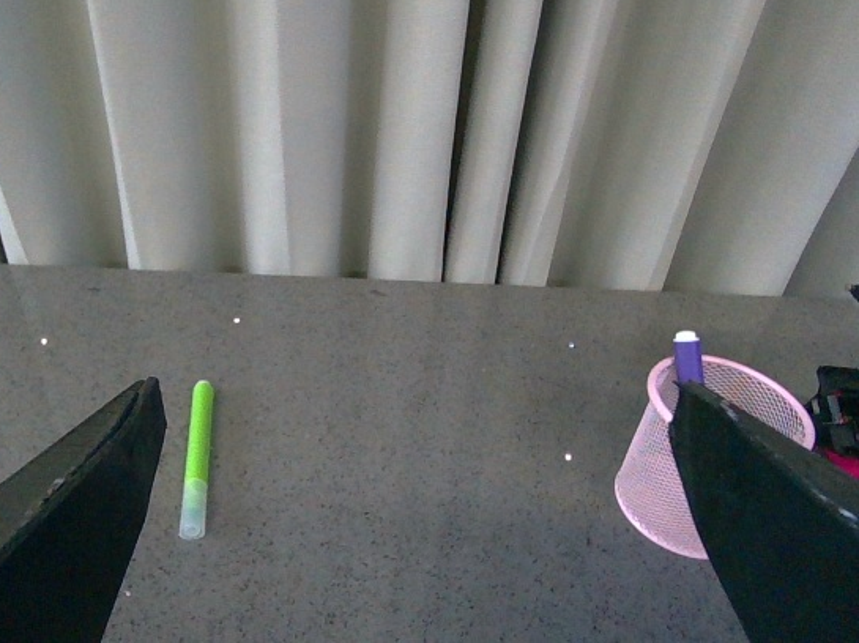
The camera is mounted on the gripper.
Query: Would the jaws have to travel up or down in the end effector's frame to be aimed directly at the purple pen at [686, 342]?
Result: down
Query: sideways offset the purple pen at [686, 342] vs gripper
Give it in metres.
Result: 0.199 to the right
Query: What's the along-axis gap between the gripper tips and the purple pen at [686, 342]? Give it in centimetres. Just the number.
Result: 23.9
